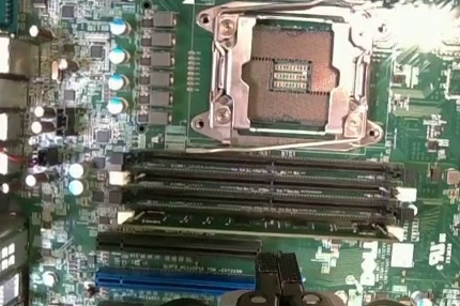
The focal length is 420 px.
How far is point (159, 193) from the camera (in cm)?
22.9
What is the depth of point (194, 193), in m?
0.229
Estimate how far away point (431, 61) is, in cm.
22.3
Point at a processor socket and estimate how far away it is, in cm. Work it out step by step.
Location: (284, 75)
Edge pixels: (212, 79), (368, 72)
Apparent size = sqrt((368 - 212)^2 + (79 - 72)^2) = 156 px
True size ≈ 8.2 cm
Depth = focal length * true size / apparent size = 420 * 8.2 / 156 = 22.1 cm
